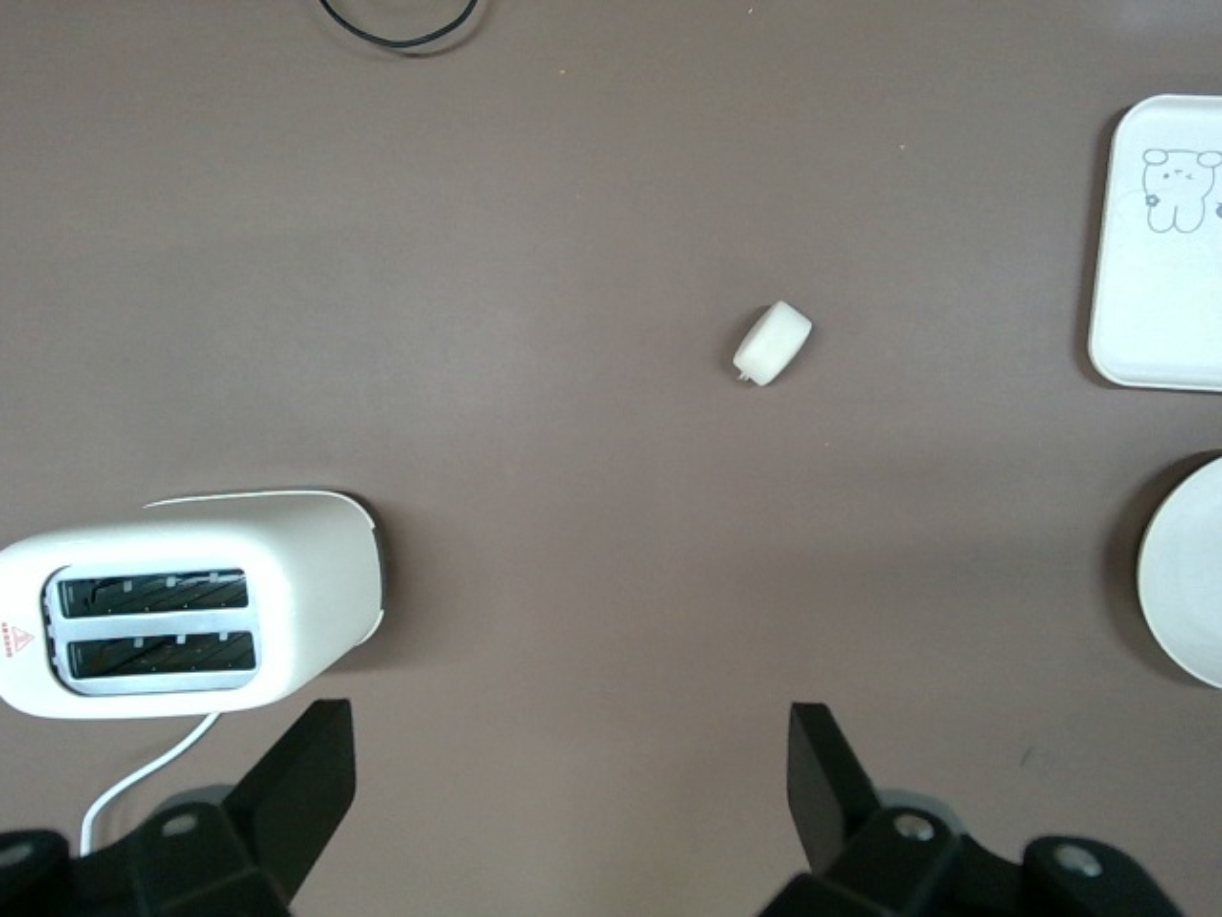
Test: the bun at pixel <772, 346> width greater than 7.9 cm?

no

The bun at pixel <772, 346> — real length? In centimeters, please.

That's around 6.5 cm.

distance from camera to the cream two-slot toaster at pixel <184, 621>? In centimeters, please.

Estimated at 50.2 cm.

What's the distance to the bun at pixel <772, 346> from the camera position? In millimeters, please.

It's roughly 565 mm from the lens.

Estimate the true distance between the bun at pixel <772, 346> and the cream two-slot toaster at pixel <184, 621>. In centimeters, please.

About 46.3 cm apart.

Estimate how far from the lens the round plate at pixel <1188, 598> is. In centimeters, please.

Roughly 59.7 cm.

